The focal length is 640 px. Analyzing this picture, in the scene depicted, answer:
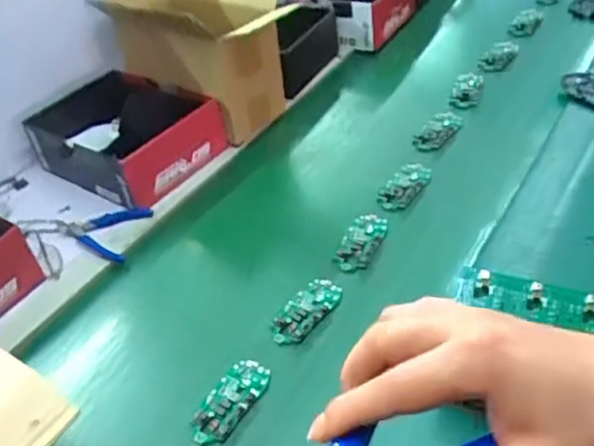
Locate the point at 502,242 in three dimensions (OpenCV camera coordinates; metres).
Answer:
(0.251, 0.024, 0.777)

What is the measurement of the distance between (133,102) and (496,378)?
74.1 centimetres

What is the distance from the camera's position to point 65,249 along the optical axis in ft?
2.601

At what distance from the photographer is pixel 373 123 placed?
0.941m

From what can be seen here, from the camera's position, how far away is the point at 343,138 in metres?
0.942

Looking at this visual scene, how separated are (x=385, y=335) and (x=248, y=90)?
64.8 cm

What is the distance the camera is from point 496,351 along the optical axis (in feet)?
0.816

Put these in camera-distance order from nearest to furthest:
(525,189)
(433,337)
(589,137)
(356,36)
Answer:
(433,337) < (525,189) < (589,137) < (356,36)

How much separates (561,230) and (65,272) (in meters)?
0.601

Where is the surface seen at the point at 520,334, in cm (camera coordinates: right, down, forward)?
(9.1, 4.5, 25.9)

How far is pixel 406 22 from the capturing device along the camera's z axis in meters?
1.061

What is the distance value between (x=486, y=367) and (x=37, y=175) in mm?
799

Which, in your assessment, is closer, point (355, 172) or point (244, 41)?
point (244, 41)

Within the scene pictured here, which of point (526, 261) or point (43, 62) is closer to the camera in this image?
point (526, 261)

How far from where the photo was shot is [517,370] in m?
0.246

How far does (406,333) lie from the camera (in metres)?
0.281

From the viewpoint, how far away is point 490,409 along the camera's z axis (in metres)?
0.255

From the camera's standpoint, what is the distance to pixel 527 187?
0.792 meters

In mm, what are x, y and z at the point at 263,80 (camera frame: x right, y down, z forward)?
(-46, -199, 887)

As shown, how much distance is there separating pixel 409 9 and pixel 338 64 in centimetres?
14.9

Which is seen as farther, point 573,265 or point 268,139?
point 268,139

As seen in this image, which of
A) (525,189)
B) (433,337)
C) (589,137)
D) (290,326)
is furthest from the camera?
(589,137)

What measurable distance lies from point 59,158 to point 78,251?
162 millimetres
